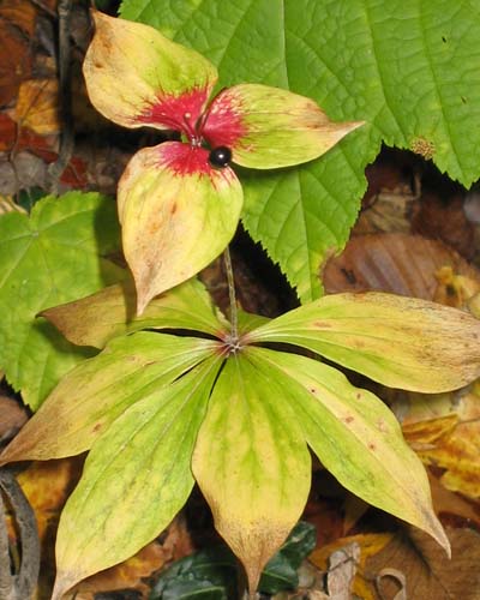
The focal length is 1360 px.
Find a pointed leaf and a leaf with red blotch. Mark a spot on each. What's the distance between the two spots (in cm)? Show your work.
Pointed leaf: pixel (252, 465), depth ≈ 39.3 cm
Leaf with red blotch: pixel (174, 215), depth ≈ 35.2 cm
Gap across the image ≈ 7.2 cm
Depth gap = 39.3 − 35.2 = 4.1 cm
Distance = √(gap across the image² + depth gap²) = √(7.2² + 4.1²) = 8.3 cm
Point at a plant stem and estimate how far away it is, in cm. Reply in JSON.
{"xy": [232, 295], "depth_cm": 41.1}
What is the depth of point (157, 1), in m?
0.458
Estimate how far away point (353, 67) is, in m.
0.453
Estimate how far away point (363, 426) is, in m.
0.409
